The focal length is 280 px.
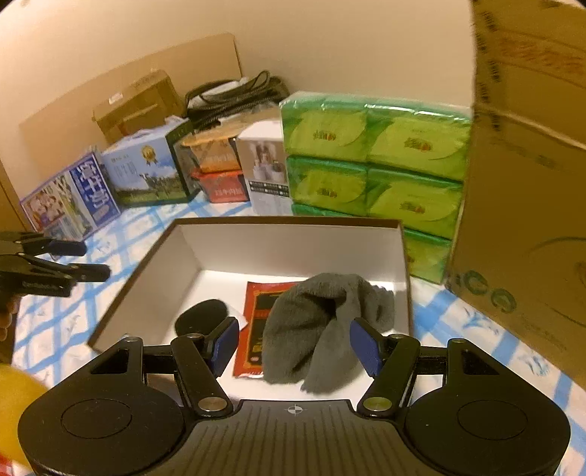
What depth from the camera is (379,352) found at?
0.090m

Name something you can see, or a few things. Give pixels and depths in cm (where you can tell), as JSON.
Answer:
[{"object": "grey sock", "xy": [325, 326], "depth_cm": 33.1}, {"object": "large cardboard carton", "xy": [532, 176]}, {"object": "red packet", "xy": [258, 315], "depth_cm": 39.7}]

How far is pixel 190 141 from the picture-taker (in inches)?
23.75

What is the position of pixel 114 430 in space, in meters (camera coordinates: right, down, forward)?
(-0.037, 0.039, 0.039)

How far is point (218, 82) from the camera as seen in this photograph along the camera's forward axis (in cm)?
138.0

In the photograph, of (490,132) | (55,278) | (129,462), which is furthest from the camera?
(490,132)

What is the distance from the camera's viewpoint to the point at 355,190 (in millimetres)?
391

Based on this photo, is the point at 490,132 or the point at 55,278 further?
the point at 490,132

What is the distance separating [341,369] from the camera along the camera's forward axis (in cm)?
27.3

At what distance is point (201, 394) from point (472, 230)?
0.342m

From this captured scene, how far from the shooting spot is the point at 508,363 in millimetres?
253

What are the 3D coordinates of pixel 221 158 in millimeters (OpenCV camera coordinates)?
(-159, -179, 601)

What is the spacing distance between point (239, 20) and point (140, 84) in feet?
2.177

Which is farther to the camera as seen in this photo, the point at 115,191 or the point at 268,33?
the point at 268,33

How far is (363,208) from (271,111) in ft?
2.747

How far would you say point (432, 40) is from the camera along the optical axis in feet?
1.993

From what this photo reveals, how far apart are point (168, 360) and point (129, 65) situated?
1.633m

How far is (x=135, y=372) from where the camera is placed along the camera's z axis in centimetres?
6.2
